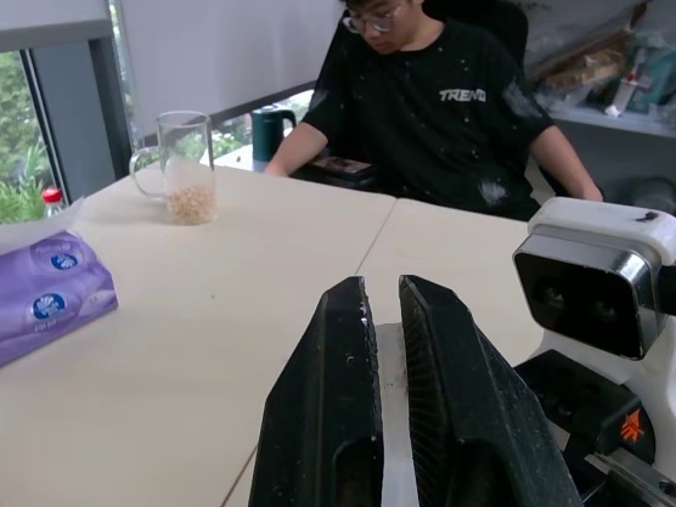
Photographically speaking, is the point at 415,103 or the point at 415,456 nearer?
the point at 415,456

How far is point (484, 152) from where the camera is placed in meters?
1.068

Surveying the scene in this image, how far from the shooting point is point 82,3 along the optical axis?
2.518 ft

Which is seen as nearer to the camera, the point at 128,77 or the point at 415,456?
the point at 415,456

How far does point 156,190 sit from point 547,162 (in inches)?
32.45

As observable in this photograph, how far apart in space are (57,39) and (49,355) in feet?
1.965

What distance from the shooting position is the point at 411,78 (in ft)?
3.433

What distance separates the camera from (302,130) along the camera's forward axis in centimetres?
104.5

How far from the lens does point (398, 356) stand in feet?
0.289

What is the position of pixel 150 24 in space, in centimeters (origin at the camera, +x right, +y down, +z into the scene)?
(-34.8, -42.4, 88.4)

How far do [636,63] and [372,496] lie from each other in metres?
1.581

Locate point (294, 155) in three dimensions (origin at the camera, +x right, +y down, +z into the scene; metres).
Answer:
(-0.088, -0.201, 0.985)

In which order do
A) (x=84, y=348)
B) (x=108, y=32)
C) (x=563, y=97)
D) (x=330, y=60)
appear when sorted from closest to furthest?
(x=84, y=348), (x=108, y=32), (x=330, y=60), (x=563, y=97)

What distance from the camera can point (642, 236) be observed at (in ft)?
0.463

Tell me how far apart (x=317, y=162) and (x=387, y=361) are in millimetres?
941

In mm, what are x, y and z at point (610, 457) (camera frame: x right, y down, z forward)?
(85, 64, 147)

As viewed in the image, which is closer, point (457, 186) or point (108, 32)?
point (108, 32)

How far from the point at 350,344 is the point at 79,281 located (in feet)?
1.232

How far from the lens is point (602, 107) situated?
1.374 metres

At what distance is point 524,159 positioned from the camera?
1099mm

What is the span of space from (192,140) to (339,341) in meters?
0.513

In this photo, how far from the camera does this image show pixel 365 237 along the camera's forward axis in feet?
1.872

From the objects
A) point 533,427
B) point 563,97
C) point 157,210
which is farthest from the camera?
point 563,97
